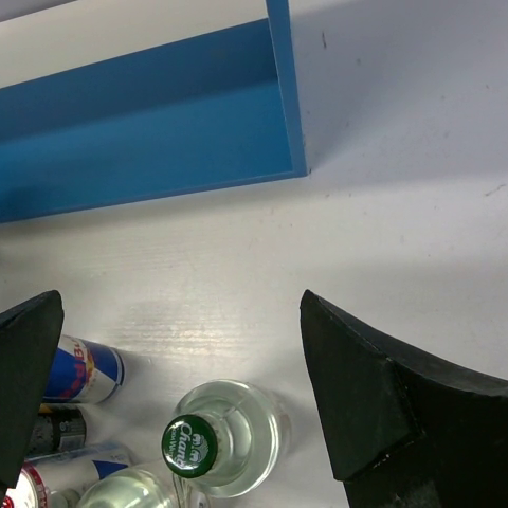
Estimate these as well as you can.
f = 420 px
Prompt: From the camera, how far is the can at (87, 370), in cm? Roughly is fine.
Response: Around 32 centimeters

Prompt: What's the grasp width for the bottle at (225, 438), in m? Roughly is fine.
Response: Around 0.06 meters

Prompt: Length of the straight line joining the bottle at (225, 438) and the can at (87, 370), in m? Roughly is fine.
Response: Around 0.16 meters

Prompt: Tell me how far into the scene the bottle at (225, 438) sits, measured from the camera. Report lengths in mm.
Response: Around 196 millimeters

